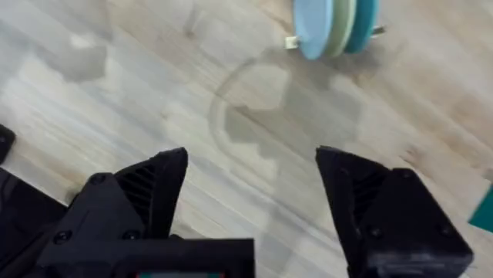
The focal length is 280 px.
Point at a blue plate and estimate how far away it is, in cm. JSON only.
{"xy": [363, 35], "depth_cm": 30.0}
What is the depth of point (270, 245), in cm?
49.4
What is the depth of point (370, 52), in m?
0.404
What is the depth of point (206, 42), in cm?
40.7
